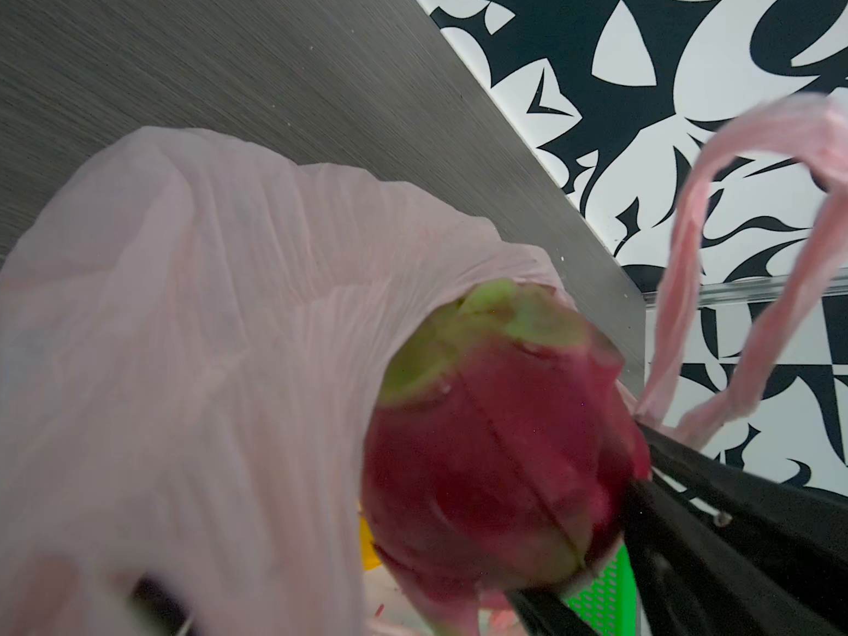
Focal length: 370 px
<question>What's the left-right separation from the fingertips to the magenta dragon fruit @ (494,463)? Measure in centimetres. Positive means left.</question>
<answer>-1.2</answer>
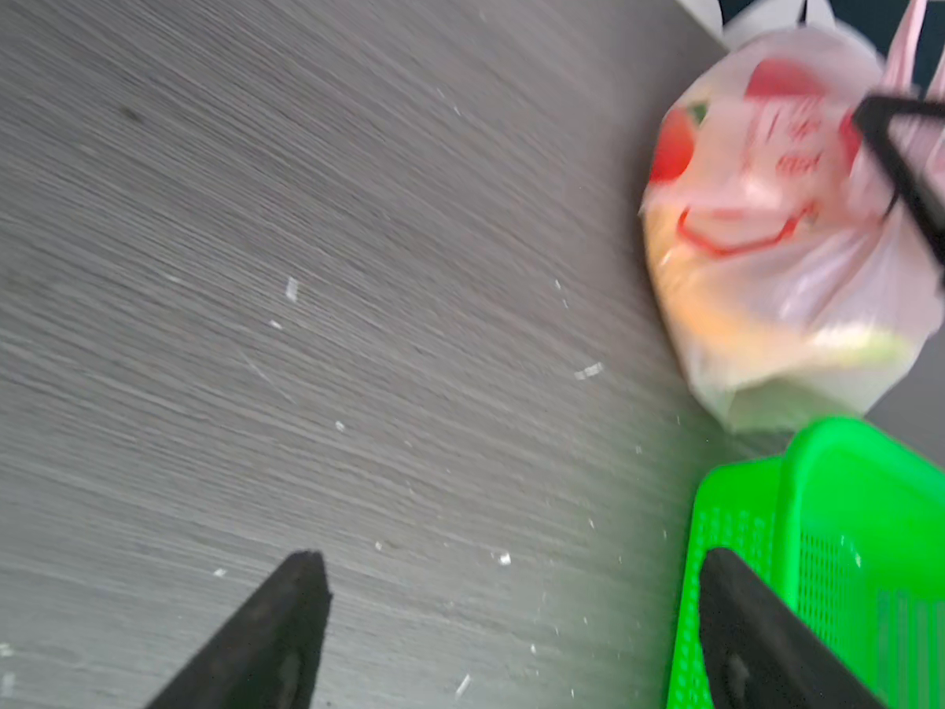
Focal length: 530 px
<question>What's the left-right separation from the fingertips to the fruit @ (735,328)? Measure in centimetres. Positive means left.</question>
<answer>-14.3</answer>
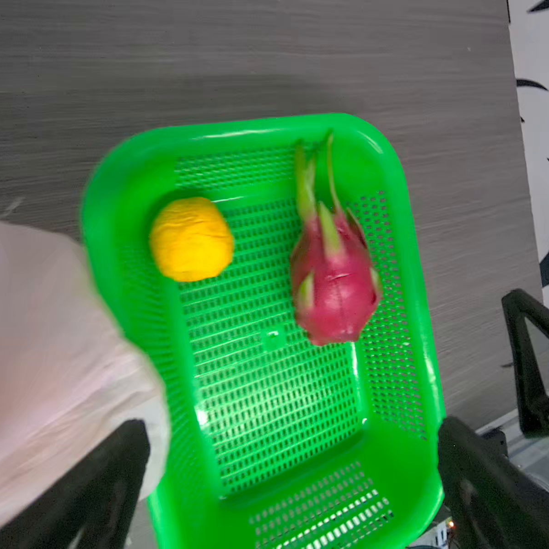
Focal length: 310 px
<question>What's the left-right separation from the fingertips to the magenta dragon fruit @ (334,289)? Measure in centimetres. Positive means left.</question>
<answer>-4.4</answer>
